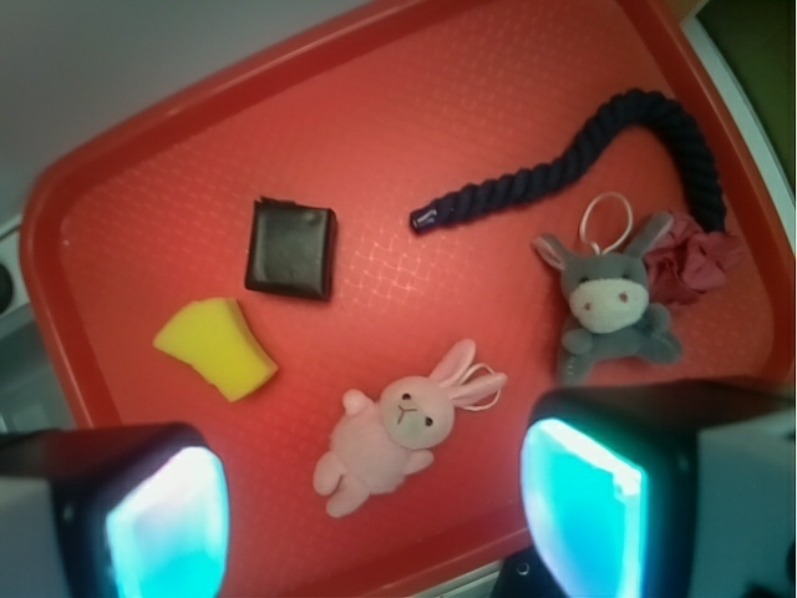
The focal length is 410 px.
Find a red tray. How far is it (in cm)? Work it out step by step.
Location: (405, 100)
Opposite edges: (289, 41), (518, 499)
Apparent size = √((518 − 289)² + (499 − 41)²) = 512 px
Actual size ≈ 28.4 cm
Depth = focal length × actual size ÷ apparent size = 410 × 28.4 ÷ 512 = 22.7 cm
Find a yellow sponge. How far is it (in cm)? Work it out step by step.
Location: (208, 335)
Opposite edges: (181, 309), (258, 387)
Apparent size = √((258 − 181)² + (387 − 309)²) = 110 px
Actual size ≈ 5.6 cm
Depth = focal length × actual size ÷ apparent size = 410 × 5.6 ÷ 110 = 20.9 cm
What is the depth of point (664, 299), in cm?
19.3
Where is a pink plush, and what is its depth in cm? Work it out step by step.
Location: (382, 439)
Opposite edges: (314, 479), (480, 365)
Apparent size = √((480 − 314)² + (479 − 365)²) = 201 px
Actual size ≈ 10.1 cm
Depth = focal length × actual size ÷ apparent size = 410 × 10.1 ÷ 201 = 20.6 cm
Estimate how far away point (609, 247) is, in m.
0.22
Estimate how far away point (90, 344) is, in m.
0.23
